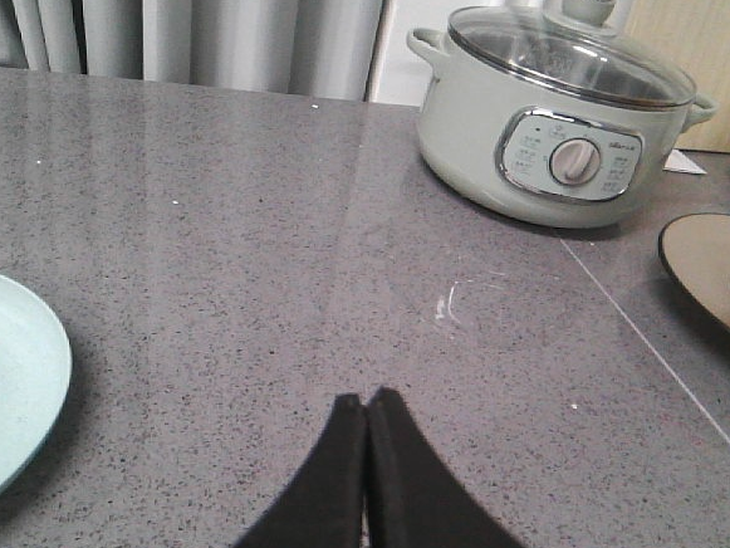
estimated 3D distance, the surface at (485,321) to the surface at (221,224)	223mm
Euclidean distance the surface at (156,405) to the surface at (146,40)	487mm
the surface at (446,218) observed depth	577mm
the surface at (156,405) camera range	344mm
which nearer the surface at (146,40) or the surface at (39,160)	The surface at (39,160)
